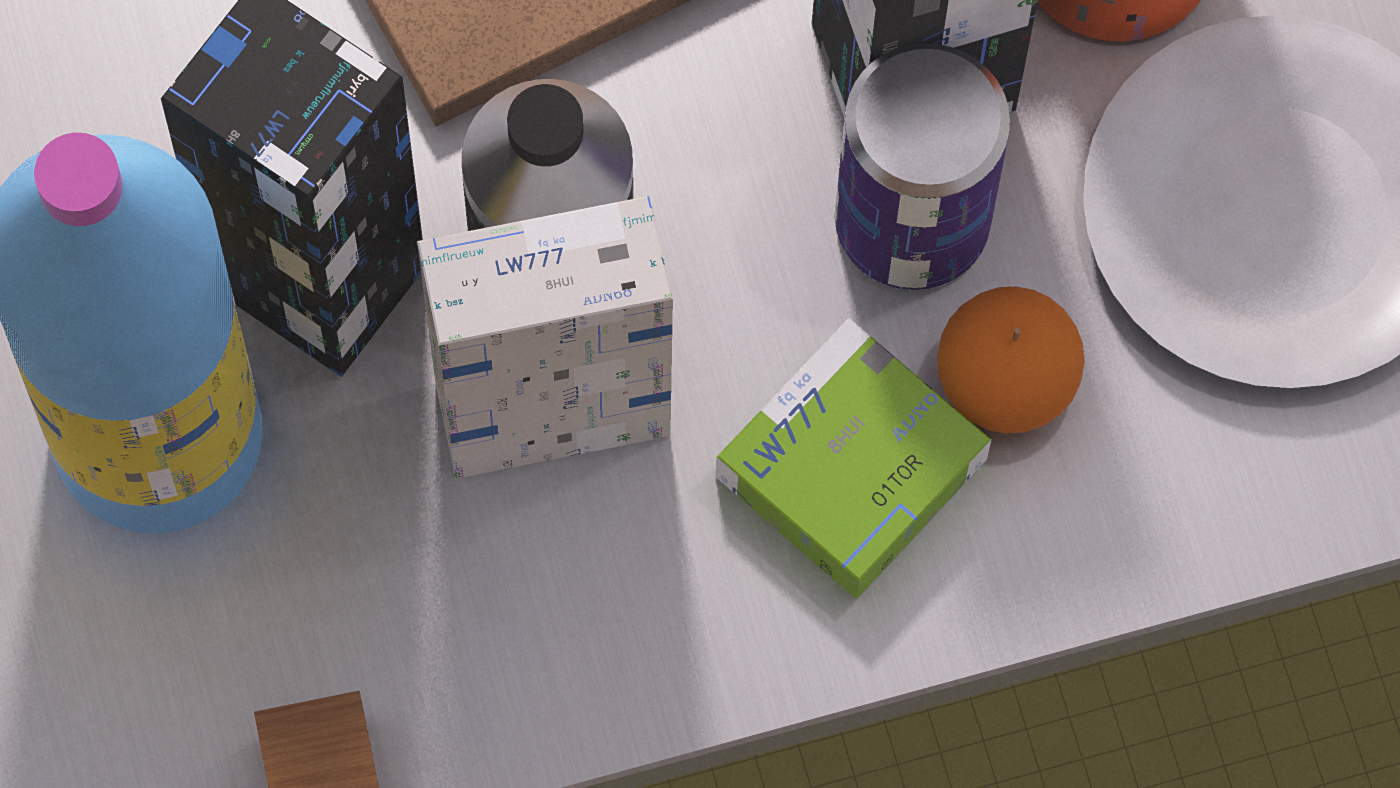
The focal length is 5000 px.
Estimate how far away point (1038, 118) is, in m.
2.126
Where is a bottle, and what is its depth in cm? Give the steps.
Position in the image: (127, 331)
Edges: (15, 358), (234, 304)
Apparent size = sqrt((234 - 15)**2 + (358 - 304)**2) = 226 px
Real size ~ 8.5 cm
Distance = focal length * real size / apparent size = 5000 * 8.5 / 226 = 188.1 cm
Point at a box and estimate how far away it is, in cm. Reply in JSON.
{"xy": [302, 175], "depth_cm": 188.1}
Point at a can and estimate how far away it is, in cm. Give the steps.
Position in the image: (920, 165)
Edges: (840, 158), (1000, 175)
Apparent size = sqrt((1000 - 840)**2 + (175 - 158)**2) = 161 px
Real size ~ 6.5 cm
Distance = focal length * real size / apparent size = 5000 * 6.5 / 161 = 201.9 cm
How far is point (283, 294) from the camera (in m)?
2.029
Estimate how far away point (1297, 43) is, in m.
2.122
